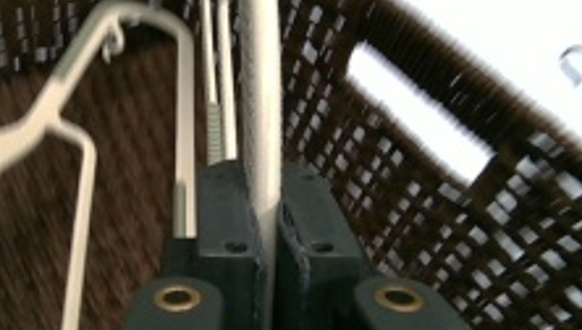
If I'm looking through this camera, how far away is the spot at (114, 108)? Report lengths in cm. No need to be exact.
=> about 32 centimeters
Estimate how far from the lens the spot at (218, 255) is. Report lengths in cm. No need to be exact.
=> about 8 centimeters
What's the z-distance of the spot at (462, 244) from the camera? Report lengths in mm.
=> about 263 millimeters
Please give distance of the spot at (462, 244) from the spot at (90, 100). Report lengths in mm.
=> about 212 millimeters
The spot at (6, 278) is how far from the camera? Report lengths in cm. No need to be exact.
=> about 25 centimeters
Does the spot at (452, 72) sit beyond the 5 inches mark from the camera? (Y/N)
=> Y
